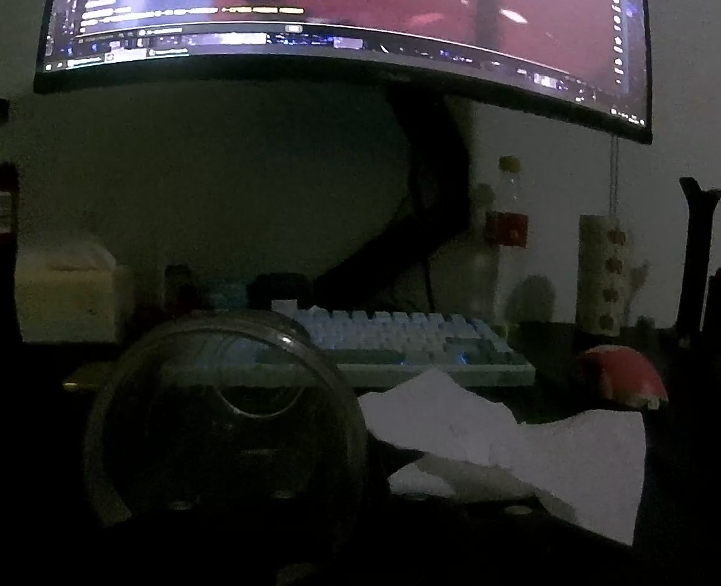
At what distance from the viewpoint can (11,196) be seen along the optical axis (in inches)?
11.99

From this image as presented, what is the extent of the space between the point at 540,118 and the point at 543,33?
29.9 cm

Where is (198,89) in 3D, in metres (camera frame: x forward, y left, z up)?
(0.571, 0.213, 0.281)

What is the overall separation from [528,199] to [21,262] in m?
0.68

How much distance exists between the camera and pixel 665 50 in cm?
68.4

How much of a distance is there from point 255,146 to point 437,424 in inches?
18.77

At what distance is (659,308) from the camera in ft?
2.47

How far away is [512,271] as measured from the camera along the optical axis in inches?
27.46

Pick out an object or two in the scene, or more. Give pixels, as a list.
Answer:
- clear jar [224,425]

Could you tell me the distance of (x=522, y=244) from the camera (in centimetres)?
62.3

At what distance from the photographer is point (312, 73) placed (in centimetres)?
36.4

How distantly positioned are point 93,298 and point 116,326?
0.04 meters

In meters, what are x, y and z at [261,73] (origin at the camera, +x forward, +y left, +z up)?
(0.357, 0.079, 0.184)

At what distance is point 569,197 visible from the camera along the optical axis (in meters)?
0.69

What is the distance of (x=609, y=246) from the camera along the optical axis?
21.56 inches

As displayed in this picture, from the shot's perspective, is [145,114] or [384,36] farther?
[145,114]

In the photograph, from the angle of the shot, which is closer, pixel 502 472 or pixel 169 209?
pixel 502 472
